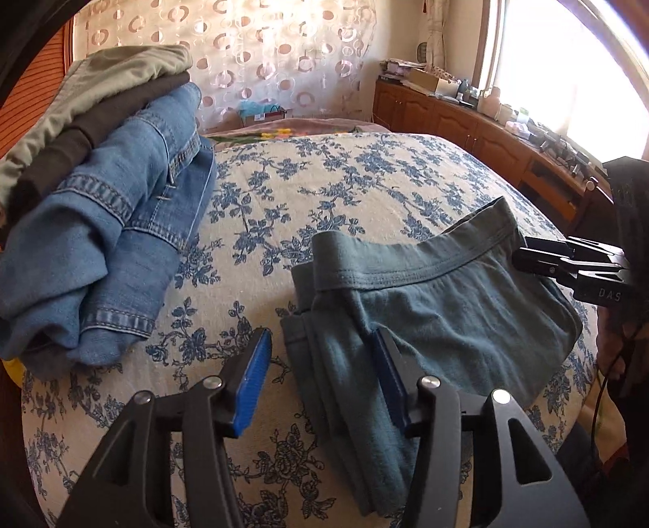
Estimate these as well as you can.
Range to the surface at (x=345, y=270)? 125 millimetres
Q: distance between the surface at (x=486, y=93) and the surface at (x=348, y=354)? 1976 millimetres
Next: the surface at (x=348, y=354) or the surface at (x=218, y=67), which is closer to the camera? the surface at (x=348, y=354)
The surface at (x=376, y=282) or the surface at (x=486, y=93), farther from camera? the surface at (x=486, y=93)
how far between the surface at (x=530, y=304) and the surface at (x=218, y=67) 2045 millimetres
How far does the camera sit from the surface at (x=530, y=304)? 139 millimetres
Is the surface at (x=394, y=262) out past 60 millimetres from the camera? yep
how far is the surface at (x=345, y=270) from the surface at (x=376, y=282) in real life 20 millimetres
